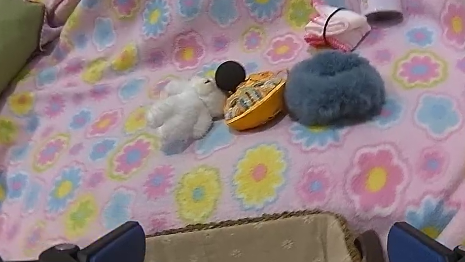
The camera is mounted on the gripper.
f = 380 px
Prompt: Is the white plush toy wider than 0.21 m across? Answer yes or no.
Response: no

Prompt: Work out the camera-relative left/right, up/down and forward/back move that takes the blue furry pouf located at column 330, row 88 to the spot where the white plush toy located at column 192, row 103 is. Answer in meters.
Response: 0.151 left, then 0.010 down, then 0.068 forward

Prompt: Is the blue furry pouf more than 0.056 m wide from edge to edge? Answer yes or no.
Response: yes

